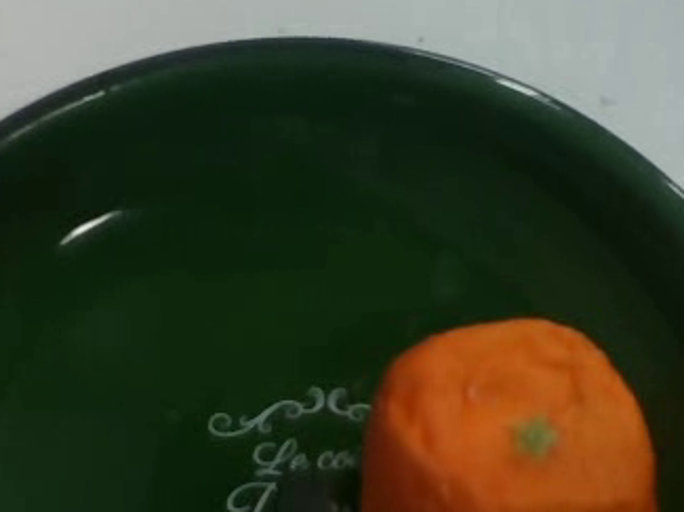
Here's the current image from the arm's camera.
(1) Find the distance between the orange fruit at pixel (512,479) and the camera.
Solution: 237 millimetres
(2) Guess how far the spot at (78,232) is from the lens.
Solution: 308 millimetres
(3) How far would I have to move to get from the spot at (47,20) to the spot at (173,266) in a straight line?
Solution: 86 millimetres
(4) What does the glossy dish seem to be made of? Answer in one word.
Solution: Ceramic
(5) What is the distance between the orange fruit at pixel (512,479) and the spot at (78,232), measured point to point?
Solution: 128 millimetres
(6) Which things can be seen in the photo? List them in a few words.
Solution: An orange fruit, a dark green dish
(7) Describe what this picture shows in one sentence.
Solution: An orange citrus fruit sits on a glossy dark green dish with pale decorative writing, on a light-coloured surface.
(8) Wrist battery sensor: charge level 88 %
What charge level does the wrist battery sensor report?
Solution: 88 %
